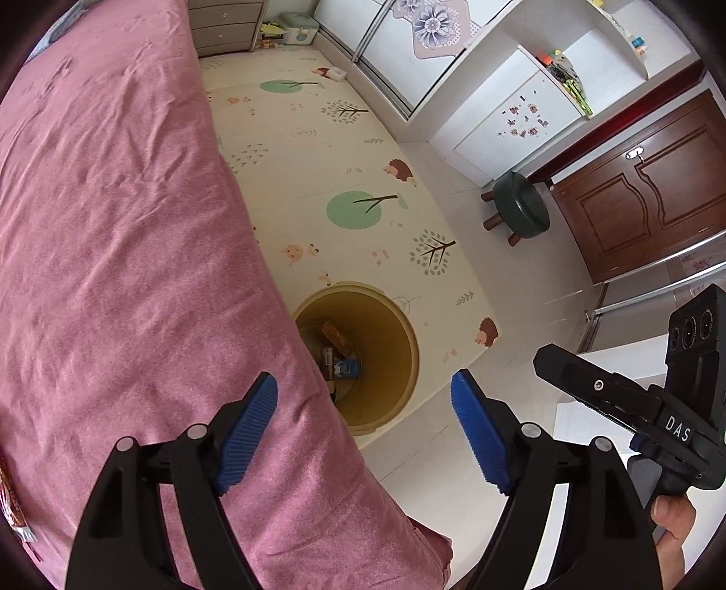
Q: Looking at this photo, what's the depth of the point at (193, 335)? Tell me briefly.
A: The depth at the point at (193, 335) is 0.193 m.
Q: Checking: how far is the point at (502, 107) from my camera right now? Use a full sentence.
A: In camera coordinates, the point at (502, 107) has a depth of 0.854 m.
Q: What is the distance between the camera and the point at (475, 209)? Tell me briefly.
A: The depth at the point at (475, 209) is 1.246 m.
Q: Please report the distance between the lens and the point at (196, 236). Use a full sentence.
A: From where the picture was taken, the point at (196, 236) is about 0.215 m away.
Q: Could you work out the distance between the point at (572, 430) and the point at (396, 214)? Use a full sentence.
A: The point at (396, 214) lies at a distance from the point at (572, 430) of about 1.387 m.
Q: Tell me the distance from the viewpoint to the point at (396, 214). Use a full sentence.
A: In this image, the depth of the point at (396, 214) is roughly 0.996 m.
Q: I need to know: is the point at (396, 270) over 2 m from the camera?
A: No
